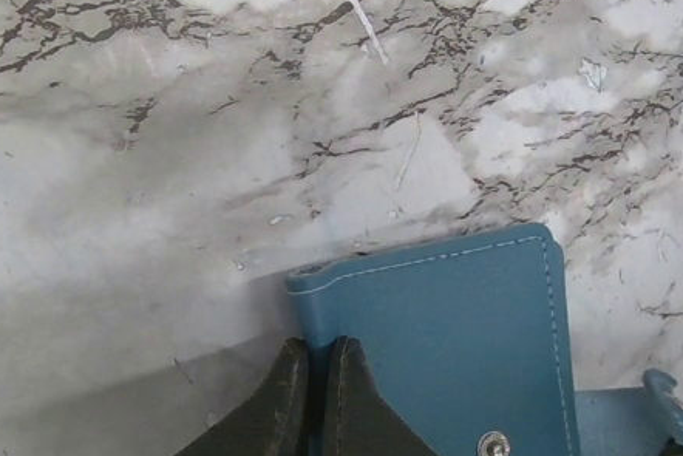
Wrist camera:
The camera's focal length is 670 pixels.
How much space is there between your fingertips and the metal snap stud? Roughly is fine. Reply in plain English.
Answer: Distance from the fingertips to the metal snap stud: 48 mm.
